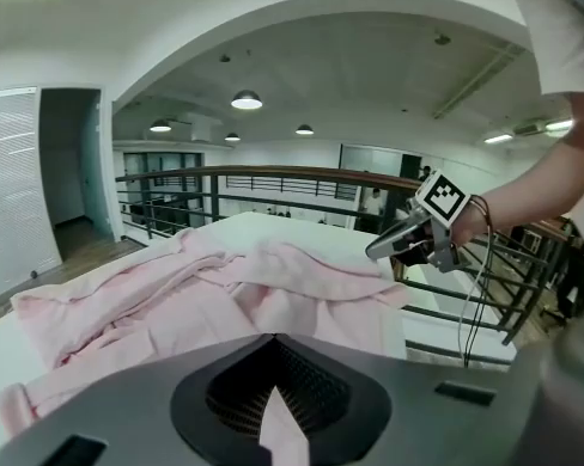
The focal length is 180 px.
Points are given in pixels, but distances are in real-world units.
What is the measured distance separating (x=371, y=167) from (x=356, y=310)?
7.938 m

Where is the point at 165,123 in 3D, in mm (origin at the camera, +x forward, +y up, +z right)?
(3661, 2975, -3199)

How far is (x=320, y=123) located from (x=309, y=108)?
2.158ft

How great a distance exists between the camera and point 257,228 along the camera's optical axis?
0.647 meters

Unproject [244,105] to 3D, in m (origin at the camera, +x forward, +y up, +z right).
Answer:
(2.780, 2.290, -0.781)

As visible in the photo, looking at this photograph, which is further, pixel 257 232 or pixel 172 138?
pixel 172 138

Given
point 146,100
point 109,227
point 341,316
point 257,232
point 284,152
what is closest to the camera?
point 341,316

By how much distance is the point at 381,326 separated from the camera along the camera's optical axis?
25.5cm

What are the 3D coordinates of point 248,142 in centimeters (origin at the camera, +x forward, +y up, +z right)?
(715.3, 391.4, -179.4)

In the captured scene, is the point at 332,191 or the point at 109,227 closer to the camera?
the point at 109,227

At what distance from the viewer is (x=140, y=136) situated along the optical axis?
400.6 centimetres

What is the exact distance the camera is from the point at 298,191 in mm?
7401

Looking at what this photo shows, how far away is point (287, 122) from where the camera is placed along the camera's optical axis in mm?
6132

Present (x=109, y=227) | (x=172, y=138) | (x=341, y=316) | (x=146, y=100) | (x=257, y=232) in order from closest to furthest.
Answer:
(x=341, y=316) < (x=257, y=232) < (x=109, y=227) < (x=146, y=100) < (x=172, y=138)

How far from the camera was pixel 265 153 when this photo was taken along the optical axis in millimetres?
7300

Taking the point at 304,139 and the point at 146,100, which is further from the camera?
the point at 304,139

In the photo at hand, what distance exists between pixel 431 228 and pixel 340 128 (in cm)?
688.8

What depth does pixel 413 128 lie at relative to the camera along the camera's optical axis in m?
5.029

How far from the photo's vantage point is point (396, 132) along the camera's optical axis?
5.341 m

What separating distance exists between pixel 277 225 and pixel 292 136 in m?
6.726

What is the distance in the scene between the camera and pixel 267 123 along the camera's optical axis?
6324mm

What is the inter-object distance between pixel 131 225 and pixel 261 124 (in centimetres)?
594.6

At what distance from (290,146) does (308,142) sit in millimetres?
733
